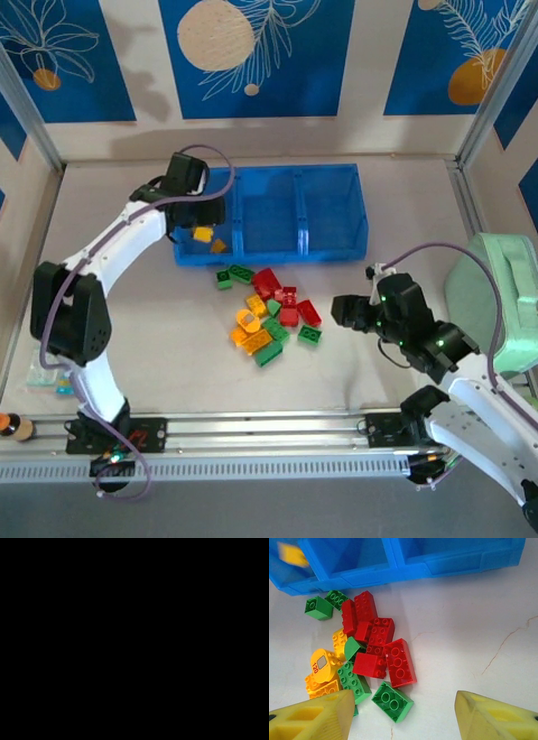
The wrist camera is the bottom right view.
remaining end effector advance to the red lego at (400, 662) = 12.6 cm.
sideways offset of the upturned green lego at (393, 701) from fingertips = Left: 1.5 cm.
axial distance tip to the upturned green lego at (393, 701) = 9.0 cm.
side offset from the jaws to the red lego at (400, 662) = Left: 0.6 cm.
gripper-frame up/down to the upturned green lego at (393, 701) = Down: 10.1 cm.
